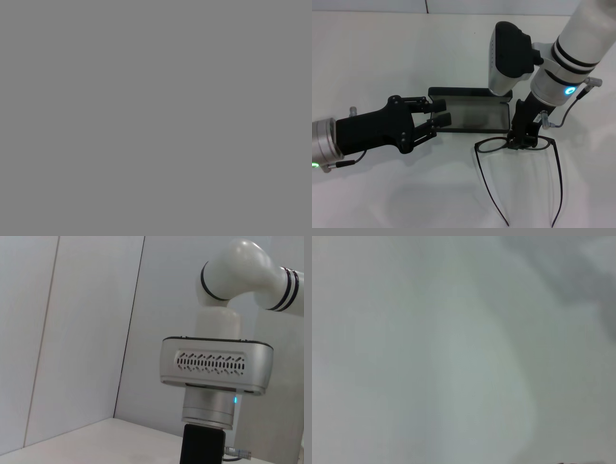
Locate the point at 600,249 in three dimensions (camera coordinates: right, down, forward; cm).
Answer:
(6.5, -4.8, 25.9)

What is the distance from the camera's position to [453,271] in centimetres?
26.4

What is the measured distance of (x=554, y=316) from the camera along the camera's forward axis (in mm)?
251

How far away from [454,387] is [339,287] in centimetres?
7.7

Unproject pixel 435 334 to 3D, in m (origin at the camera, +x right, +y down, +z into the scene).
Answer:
(-0.013, -0.007, 0.252)

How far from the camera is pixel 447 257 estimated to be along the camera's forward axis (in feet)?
0.879

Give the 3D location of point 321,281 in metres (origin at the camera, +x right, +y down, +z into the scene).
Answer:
(-0.069, -0.033, 0.268)

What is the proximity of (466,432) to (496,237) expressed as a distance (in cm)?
10.0

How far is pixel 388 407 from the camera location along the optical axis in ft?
0.796

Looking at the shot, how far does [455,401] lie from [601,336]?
0.238 ft

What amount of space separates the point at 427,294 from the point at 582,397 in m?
0.087

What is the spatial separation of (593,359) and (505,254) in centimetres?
6.9

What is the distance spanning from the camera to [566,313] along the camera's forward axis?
0.825 ft

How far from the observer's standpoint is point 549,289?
0.257 meters

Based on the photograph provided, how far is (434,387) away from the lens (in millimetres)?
243

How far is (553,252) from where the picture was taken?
0.863ft

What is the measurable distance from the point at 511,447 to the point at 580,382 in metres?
0.042

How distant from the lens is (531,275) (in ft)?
0.854
